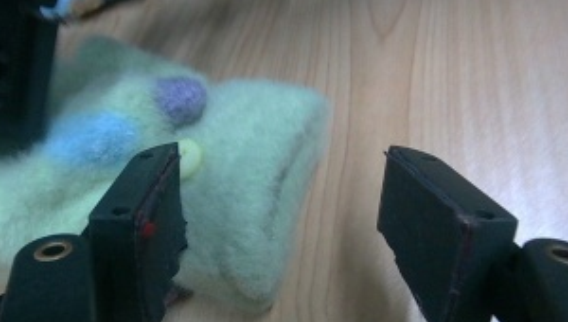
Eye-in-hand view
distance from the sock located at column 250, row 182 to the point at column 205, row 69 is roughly 8.9 cm
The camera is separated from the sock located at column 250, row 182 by 10.0 cm.
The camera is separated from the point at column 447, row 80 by 15.2 cm.
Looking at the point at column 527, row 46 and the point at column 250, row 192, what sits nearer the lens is the point at column 250, row 192.
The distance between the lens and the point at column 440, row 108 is 14.5 cm.
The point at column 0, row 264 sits 8.5 cm from the camera.
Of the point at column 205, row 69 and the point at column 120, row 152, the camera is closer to the point at column 120, row 152.
